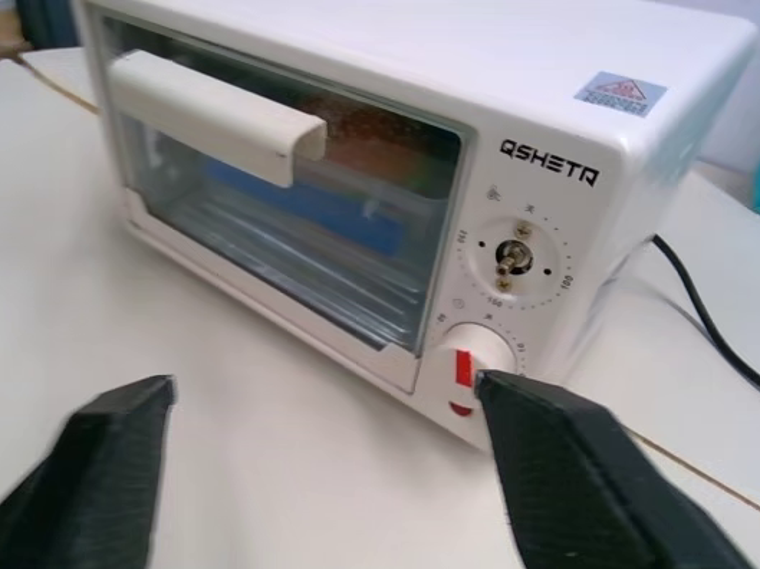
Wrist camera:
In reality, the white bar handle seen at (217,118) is 31 mm wide.
